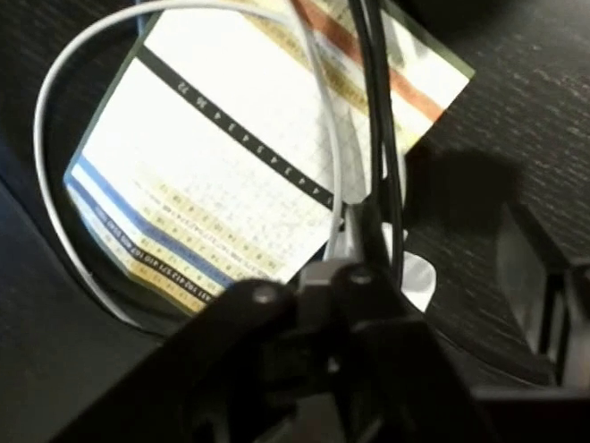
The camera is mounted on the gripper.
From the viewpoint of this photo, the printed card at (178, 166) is 25 cm away.
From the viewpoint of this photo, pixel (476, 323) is 27 cm away.
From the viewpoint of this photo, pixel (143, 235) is 27 cm away.
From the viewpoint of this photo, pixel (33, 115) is 27 cm away.
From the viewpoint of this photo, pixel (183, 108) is 24 cm away.
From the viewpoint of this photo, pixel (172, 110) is 24 cm away.
